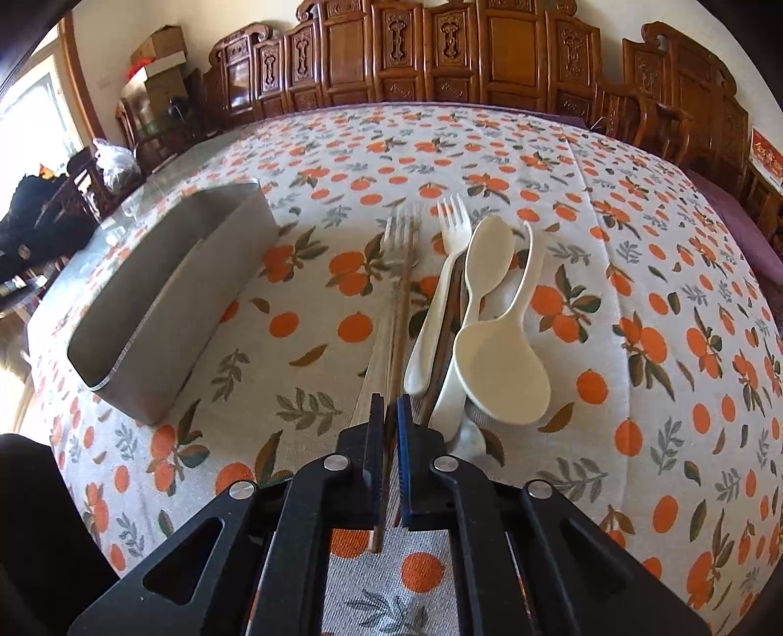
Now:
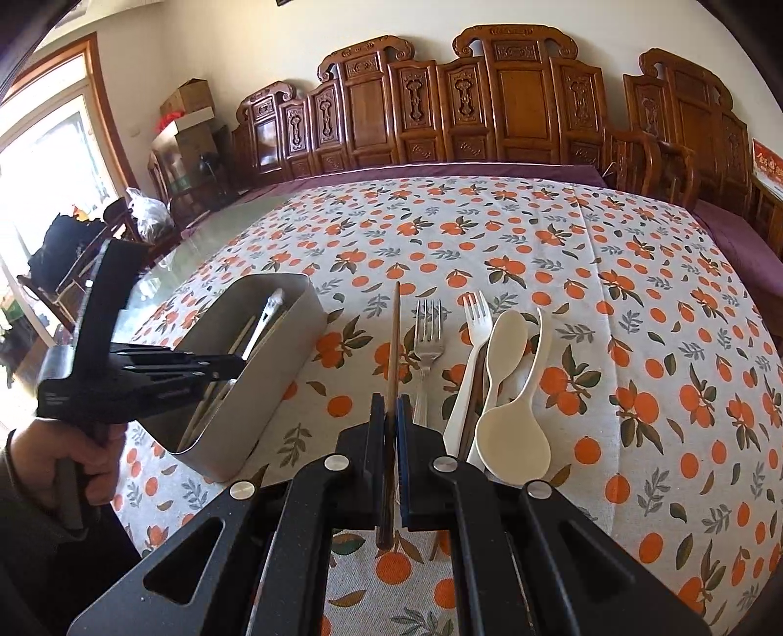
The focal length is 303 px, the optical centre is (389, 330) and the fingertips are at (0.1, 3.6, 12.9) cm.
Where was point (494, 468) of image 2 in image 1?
[479, 399]
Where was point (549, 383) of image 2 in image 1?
[541, 303]
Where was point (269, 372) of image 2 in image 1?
[204, 289]
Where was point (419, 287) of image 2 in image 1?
[386, 198]
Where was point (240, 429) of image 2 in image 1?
[170, 359]
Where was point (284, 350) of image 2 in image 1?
[223, 264]
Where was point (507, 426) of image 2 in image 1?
[494, 349]
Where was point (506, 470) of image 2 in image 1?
[495, 403]
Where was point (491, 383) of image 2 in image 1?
[471, 296]
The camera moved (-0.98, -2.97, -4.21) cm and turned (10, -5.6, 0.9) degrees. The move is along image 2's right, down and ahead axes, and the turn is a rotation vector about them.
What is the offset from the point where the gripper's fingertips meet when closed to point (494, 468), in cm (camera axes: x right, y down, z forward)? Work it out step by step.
In image 1: (479, 399)
Lens distortion: too large to triangulate
Estimated depth ≈ 14.6 cm
Right of the camera ≈ 5.7 cm
Down from the camera ≈ 7.6 cm
From the fingertips = (right, down, depth) − fingertips = (5.7, 7.6, 14.6) − (0.1, 3.6, 12.9) = (5.6, 4.0, 1.7) cm
If I closed now, would that point be between the fingertips? no
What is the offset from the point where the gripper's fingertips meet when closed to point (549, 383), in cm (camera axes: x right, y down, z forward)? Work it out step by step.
In image 1: (541, 303)
Lens distortion: too large to triangulate
Estimated depth ≈ 20.4 cm
Right of the camera ≈ 12.1 cm
Down from the camera ≈ 4.1 cm
From the fingertips = (right, down, depth) − fingertips = (12.1, 4.1, 20.4) − (0.1, 3.6, 12.9) = (12.0, 0.5, 7.5) cm
If I closed now, would that point be between the fingertips? no
